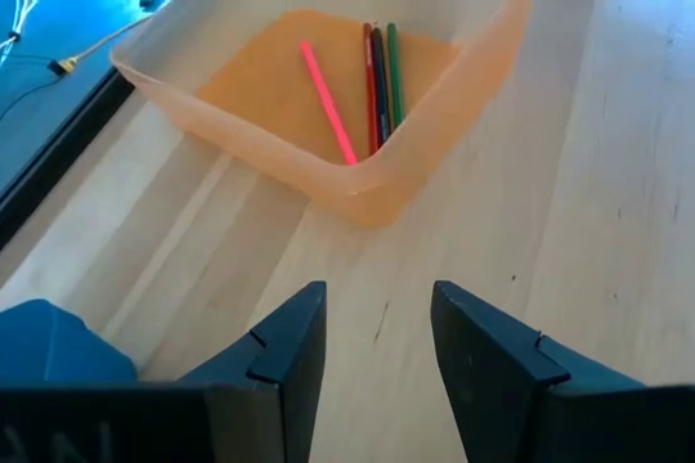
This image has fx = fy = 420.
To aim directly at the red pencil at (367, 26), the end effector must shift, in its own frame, up.
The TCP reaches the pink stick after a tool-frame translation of 1 centimetre to the left, 2 centimetres up and 20 centimetres forward.
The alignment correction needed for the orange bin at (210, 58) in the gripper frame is 13 centimetres to the left and 8 centimetres up.
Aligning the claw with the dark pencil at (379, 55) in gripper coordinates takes 2 centimetres to the right and 8 centimetres up.
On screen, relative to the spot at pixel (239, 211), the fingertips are lower.
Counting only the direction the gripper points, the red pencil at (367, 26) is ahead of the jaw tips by 30 centimetres.
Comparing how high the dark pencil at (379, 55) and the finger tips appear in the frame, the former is higher.
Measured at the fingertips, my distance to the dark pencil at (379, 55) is 27 centimetres.
